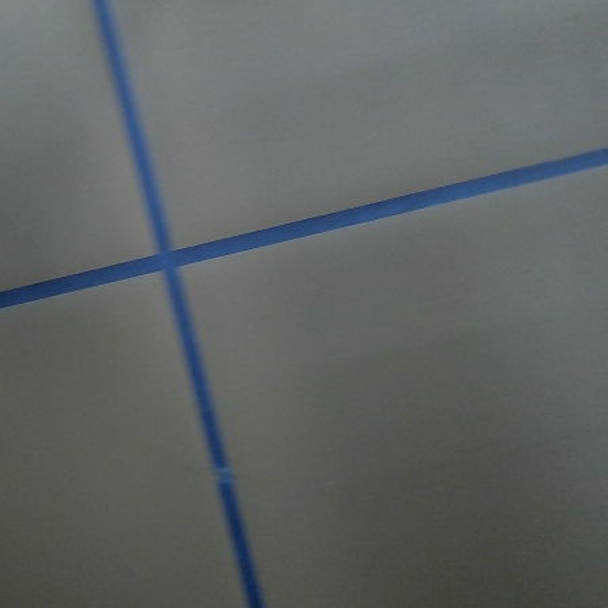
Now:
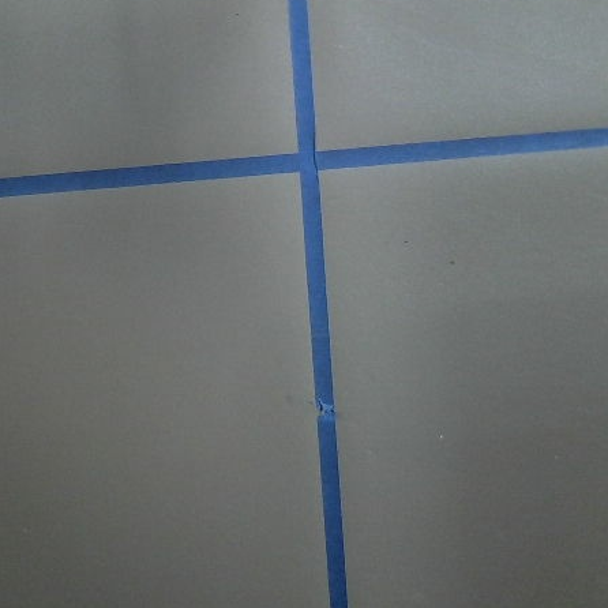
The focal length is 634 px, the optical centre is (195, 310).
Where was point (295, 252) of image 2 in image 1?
[171, 341]
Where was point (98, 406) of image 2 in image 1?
[24, 499]
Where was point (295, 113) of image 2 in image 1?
[149, 221]
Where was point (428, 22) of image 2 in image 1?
[253, 122]
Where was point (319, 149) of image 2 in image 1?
[177, 248]
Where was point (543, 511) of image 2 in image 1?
[433, 536]
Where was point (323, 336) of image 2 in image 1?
[209, 409]
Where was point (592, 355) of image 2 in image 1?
[453, 391]
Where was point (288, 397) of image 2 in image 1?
[187, 467]
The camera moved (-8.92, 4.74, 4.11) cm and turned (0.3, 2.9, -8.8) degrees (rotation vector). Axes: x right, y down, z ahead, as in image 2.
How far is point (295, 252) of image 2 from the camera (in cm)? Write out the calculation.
Same point in image 1: (171, 341)
Lens distortion: small
Without the rotation = (171, 341) rotated by (-0.3, -2.9, 8.8) degrees = (134, 338)
Disparity in x = 134 - 295 = -161 px
Pixels from centre = 134 - 195 = -61 px
Depth = (focal length * move right - pixels from centre * move ahead) / disparity = (634 * (-8.92) - (-61) * 4.11) / (-161) = (-5655.28 - (-250.71)) / (-161) = -5404.57 / (-161) = 33.6 cm
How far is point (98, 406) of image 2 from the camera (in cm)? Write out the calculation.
Same point in image 1: (24, 499)
Lens distortion: small
Without the rotation = (24, 499) rotated by (-0.3, -2.9, 8.8) degrees = (-39, 474)
Disparity in x = -39 - 98 = -137 px
Pixels from centre = -39 - 195 = -234 px
Depth = (focal length * move right - pixels from centre * move ahead) / disparity = (634 * (-8.92) - (-234) * 4.11) / (-137) = (-5655.28 - (-961.74)) / (-137) = -4693.54 / (-137) = 34.3 cm
